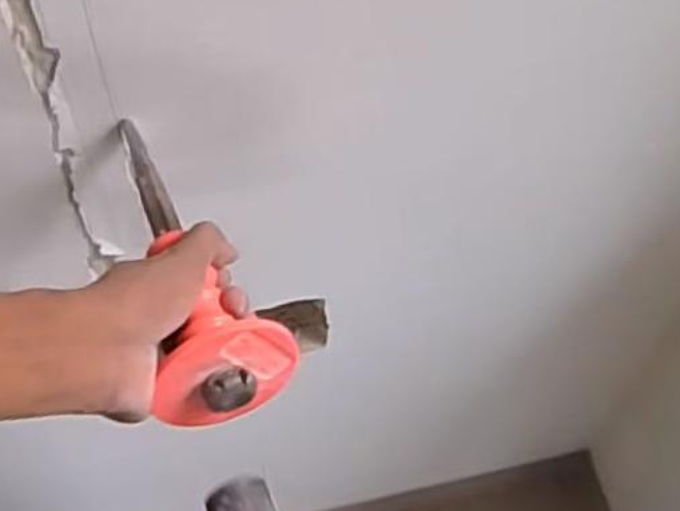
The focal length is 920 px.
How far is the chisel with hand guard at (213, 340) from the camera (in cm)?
51.6
